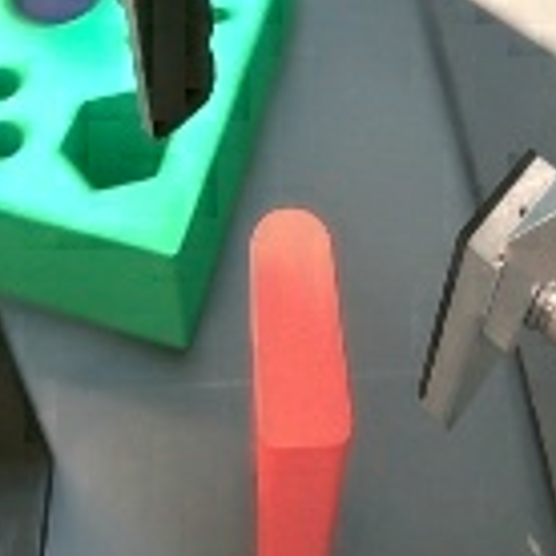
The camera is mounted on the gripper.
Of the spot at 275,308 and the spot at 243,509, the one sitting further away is the spot at 243,509.
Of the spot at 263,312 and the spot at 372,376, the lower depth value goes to the spot at 263,312.
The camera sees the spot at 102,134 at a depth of 0.312 metres.
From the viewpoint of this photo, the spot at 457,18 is 0.397 metres away.
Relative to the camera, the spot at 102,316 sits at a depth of 0.290 metres.
